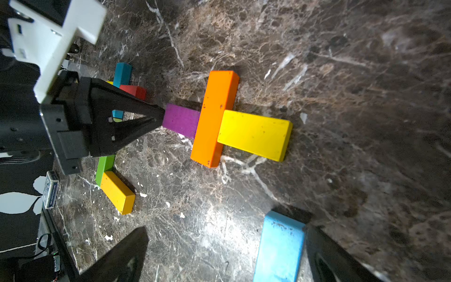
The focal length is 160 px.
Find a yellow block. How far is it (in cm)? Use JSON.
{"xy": [254, 134], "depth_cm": 13.1}
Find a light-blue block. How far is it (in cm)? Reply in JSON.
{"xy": [281, 246], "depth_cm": 11.4}
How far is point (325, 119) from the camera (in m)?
0.117
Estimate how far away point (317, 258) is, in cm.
8.1
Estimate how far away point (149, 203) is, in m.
0.227
